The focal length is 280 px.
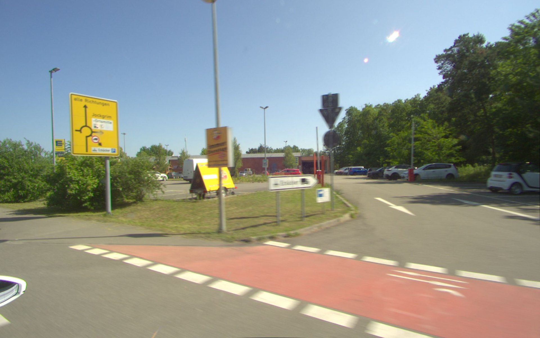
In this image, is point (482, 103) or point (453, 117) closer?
point (482, 103)

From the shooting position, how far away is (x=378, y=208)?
34.6 feet

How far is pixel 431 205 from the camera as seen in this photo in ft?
36.1

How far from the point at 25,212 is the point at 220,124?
10.7 metres

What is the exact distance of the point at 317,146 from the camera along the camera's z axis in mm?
22793

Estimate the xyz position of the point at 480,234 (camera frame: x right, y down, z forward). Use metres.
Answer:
(4.95, 1.37, 6.51)

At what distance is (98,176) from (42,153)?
10.5 m

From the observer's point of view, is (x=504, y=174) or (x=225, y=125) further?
(x=504, y=174)

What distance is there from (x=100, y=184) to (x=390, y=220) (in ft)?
40.6

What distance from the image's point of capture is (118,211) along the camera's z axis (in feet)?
38.9

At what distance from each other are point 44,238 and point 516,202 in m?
16.3

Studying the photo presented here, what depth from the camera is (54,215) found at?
10.8m

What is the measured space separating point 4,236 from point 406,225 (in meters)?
10.3

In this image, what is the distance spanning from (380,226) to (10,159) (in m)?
22.9

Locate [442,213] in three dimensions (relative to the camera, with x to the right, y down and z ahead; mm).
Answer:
(5811, 1268, 9316)

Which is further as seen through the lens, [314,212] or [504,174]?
[504,174]

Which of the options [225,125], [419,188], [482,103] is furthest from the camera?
[482,103]

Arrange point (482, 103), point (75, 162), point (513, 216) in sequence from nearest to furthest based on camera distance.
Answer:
point (513, 216), point (75, 162), point (482, 103)

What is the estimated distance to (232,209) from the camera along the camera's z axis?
10737mm

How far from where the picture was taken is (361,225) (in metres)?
7.63

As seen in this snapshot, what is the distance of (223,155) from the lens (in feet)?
23.5

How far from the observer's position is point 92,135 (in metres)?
10.7

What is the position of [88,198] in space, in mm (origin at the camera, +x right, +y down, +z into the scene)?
(-8203, 1046, 12444)
